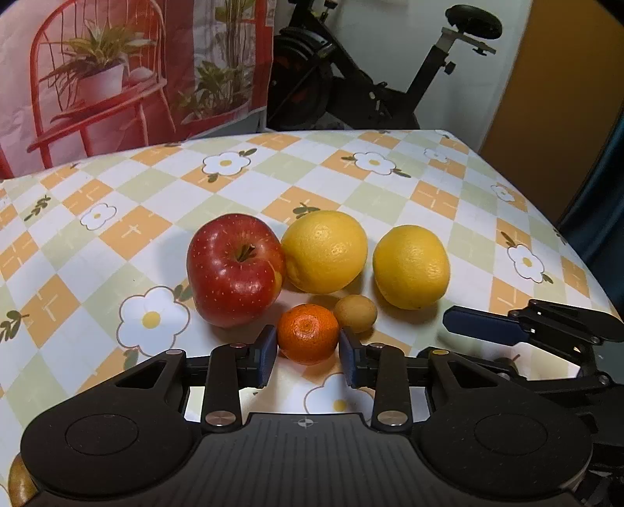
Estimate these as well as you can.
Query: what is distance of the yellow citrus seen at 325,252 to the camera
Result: I'd say 17.5 centimetres.
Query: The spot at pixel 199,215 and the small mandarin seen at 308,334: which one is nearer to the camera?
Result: Should be the small mandarin seen at 308,334.
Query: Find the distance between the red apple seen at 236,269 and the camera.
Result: The camera is 15.1 centimetres from the red apple seen at 236,269.
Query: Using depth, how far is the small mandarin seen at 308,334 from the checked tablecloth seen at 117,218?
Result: Roughly 21.7 centimetres.
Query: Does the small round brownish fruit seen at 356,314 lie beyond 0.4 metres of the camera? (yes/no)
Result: no
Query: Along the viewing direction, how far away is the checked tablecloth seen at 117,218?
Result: About 23.6 centimetres from the camera.
